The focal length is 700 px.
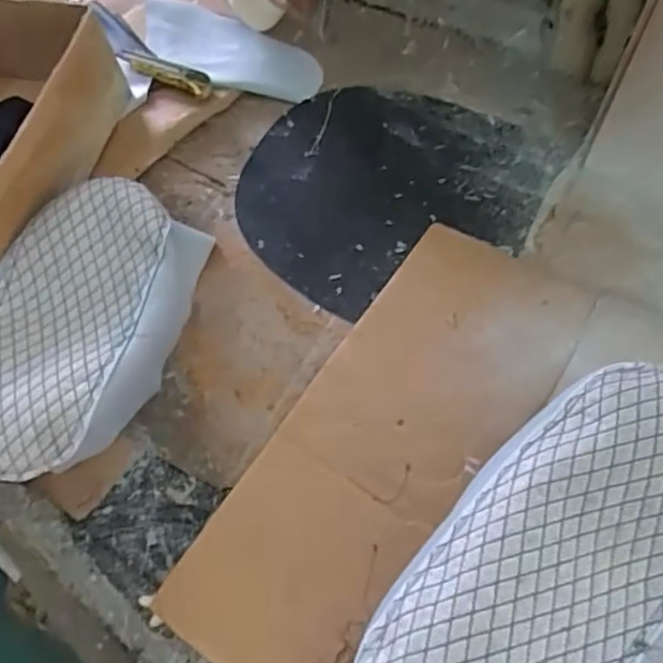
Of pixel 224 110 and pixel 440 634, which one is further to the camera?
pixel 224 110

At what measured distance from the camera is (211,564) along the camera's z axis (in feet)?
2.10

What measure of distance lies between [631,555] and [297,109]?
647 millimetres

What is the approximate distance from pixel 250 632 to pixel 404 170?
54.0cm

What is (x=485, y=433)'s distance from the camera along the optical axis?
680 mm

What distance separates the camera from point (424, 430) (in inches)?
26.97

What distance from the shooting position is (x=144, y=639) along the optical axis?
0.63m

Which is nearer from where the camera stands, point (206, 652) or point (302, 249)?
point (206, 652)

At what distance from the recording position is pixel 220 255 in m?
0.79

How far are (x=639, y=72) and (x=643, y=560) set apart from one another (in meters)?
0.55

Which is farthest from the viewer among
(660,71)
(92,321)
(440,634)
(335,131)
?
(335,131)

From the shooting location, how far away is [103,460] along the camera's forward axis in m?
0.69

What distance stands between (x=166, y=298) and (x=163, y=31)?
481mm

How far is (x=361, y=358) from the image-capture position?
2.392 ft

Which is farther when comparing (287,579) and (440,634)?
(287,579)

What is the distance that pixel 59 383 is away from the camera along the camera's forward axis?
63.4 cm

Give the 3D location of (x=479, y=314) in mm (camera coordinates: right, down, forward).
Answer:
(157, -19, 748)

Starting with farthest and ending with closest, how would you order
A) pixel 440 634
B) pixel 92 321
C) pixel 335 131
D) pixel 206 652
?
1. pixel 335 131
2. pixel 92 321
3. pixel 206 652
4. pixel 440 634

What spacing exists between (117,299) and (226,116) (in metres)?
0.31

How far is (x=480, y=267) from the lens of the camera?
777 millimetres

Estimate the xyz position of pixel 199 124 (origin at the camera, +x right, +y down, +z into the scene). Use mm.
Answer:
(-168, -263, 874)

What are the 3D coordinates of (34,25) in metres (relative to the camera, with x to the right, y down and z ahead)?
(-0.358, -0.370, 0.820)

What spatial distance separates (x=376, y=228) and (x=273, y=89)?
0.839 feet
